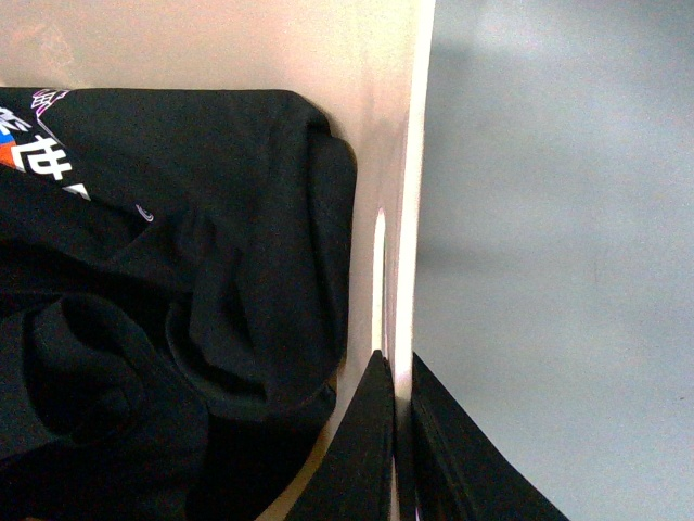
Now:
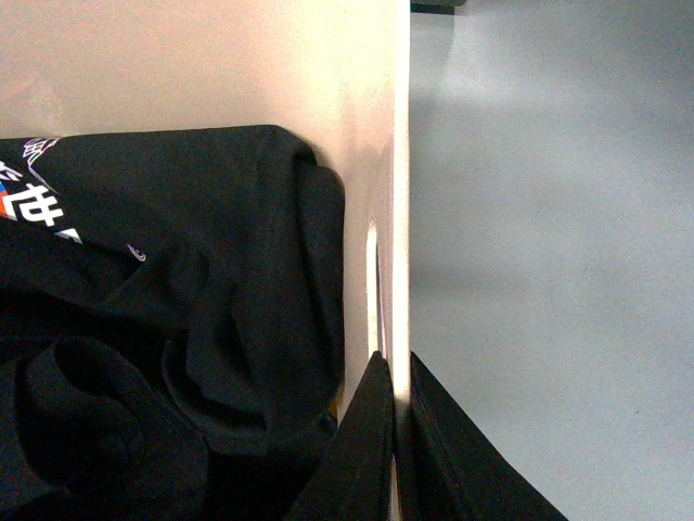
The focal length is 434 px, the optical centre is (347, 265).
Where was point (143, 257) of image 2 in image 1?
[151, 218]
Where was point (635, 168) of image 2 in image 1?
out of view
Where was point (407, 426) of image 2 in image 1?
on the gripper
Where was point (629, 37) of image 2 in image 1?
out of view
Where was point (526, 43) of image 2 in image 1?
out of view
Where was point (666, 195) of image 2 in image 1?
out of view
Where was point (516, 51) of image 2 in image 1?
out of view
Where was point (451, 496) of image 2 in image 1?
on the gripper
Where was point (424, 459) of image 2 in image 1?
on the gripper
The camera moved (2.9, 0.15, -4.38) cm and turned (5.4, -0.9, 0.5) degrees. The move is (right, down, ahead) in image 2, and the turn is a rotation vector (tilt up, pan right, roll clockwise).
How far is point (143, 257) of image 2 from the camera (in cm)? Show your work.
Same point in image 1: (151, 218)
Lens distortion: small
With the camera's turn undone = (151, 218) rotated by (-5.4, 0.9, -0.5) degrees = (160, 261)
Parallax in x = 160 - 143 = 17 px
Pixels from centre = 160 - 347 = -187 px
Depth = (focal length * move right - pixels from centre * move ahead) / parallax = (434 * 2.9 - (-187) * (-4.38)) / 17 = (1258.6 - 819.06) / 17 = 439.54 / 17 = 25.9 cm
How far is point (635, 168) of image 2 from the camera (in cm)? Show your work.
Same point in image 1: out of view, so can't triangulate
Depth by eye ≈ 39.0 cm
